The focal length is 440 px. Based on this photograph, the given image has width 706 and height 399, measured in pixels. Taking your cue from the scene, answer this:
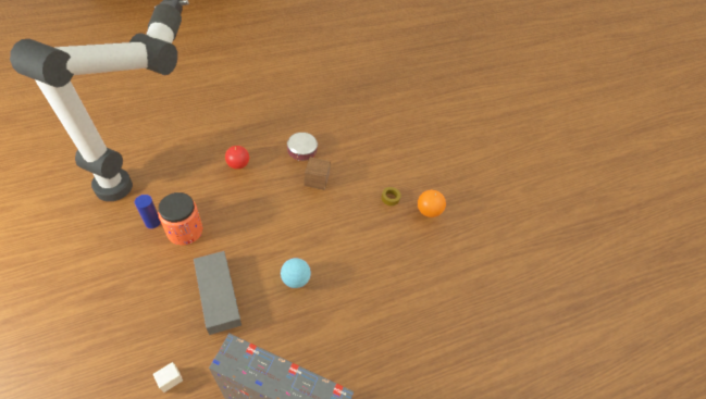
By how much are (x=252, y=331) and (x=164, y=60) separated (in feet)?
2.006

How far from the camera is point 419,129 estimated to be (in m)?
1.356

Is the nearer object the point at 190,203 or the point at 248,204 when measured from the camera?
the point at 190,203

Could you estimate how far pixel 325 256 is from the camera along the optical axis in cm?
105.0

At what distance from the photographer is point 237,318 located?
35.08 inches

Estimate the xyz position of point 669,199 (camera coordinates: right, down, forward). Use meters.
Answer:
(0.884, 0.001, 1.288)

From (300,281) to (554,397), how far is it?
56.9 centimetres

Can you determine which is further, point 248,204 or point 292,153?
point 292,153

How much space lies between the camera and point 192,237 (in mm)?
1009

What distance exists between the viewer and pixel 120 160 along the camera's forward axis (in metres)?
1.027

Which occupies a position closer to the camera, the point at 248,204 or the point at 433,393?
the point at 433,393

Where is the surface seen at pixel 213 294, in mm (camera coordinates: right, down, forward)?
(-300, 203, 916)

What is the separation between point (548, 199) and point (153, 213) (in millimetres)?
1036

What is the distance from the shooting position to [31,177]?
109.0 cm

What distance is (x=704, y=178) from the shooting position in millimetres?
1354

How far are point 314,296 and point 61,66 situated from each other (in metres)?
0.685

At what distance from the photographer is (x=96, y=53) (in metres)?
0.826
